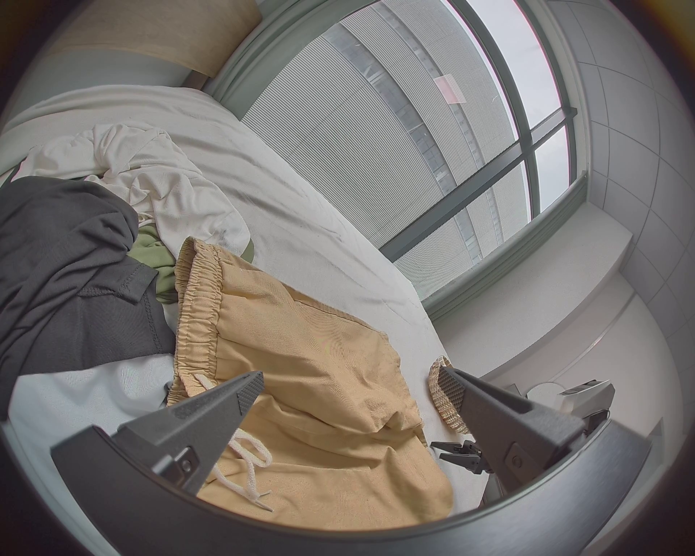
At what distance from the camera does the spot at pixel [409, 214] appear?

roughly 135.2 centimetres

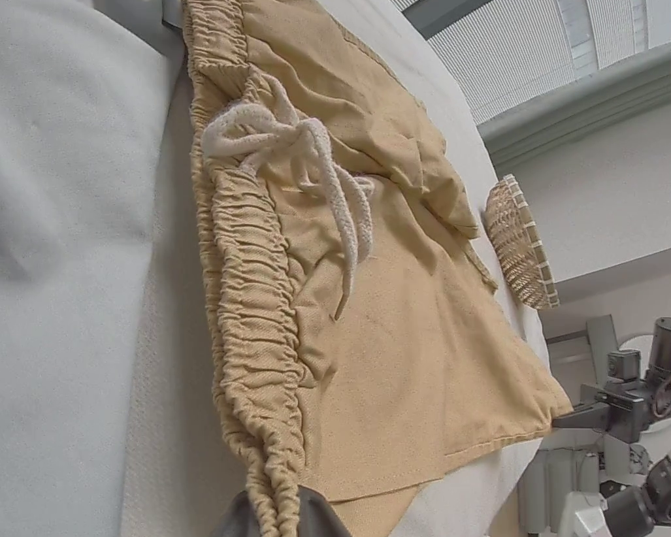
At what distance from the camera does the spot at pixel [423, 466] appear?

roughly 19.5 centimetres

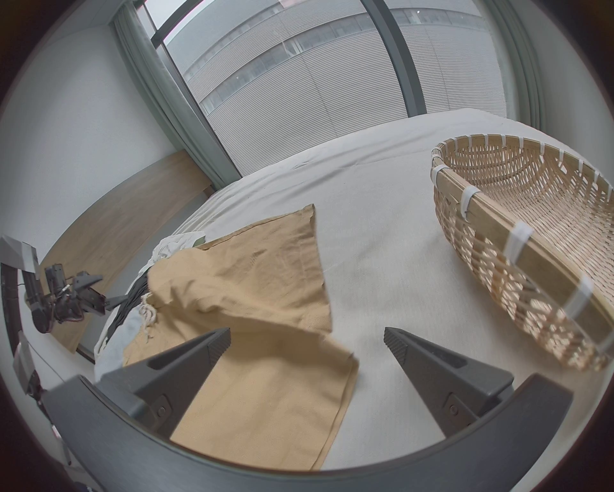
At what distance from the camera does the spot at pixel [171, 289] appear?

roughly 19.3 centimetres

